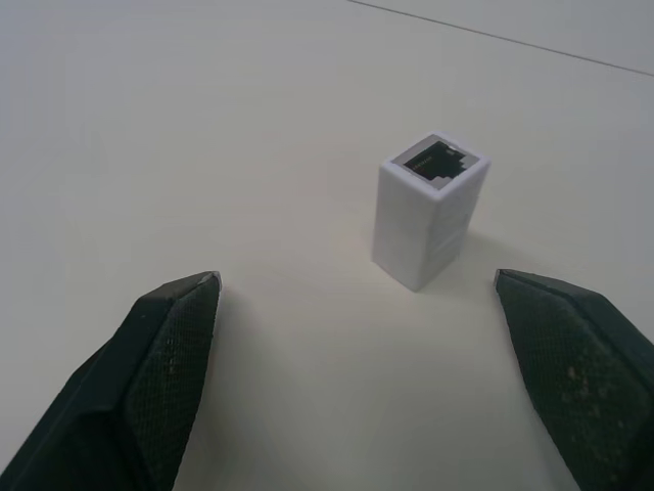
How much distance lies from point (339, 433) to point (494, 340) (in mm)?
45

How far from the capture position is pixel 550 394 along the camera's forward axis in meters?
0.075

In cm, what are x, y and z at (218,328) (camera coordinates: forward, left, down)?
(10.3, 2.8, 2.1)

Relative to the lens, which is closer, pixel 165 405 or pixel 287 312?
pixel 165 405

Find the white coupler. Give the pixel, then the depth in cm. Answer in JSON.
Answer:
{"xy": [430, 209], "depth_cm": 8.7}

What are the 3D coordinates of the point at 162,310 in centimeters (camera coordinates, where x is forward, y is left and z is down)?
(7.0, 2.9, 1.1)

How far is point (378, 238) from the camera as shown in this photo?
0.348 feet

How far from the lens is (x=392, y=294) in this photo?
10.9cm

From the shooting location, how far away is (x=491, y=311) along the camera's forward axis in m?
0.106

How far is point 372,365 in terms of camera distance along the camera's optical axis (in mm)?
97

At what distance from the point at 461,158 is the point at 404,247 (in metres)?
0.025

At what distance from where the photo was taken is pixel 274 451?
0.279ft

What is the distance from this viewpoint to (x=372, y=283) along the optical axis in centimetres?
11.2

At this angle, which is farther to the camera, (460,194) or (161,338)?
(460,194)

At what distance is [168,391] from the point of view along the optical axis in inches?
2.63

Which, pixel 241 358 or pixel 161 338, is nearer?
pixel 161 338

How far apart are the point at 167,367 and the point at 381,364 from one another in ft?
0.167

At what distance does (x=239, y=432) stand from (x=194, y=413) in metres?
0.014
